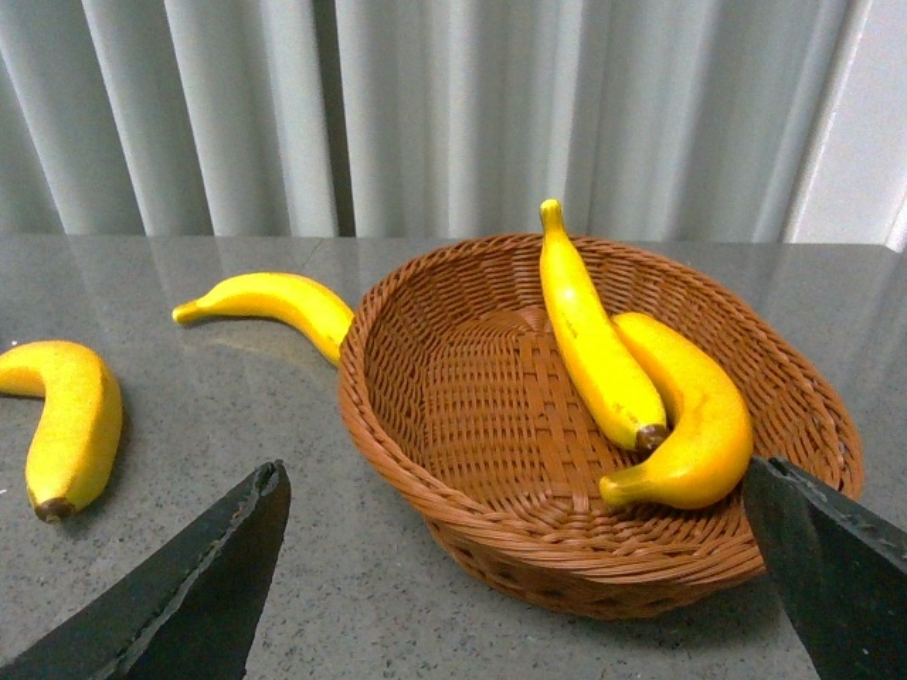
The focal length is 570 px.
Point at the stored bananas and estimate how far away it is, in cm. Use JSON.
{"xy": [587, 332], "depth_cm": 35.8}
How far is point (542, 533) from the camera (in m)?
0.210
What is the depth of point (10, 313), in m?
0.493
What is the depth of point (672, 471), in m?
0.259
